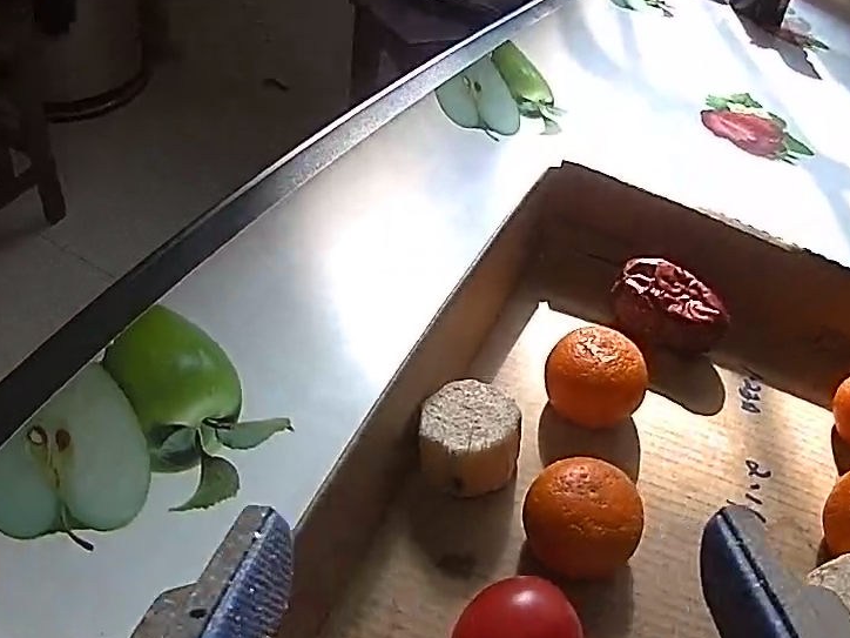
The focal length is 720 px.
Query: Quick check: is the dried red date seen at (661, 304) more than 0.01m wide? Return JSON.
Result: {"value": true}
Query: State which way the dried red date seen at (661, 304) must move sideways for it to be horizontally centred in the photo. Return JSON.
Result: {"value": "left"}
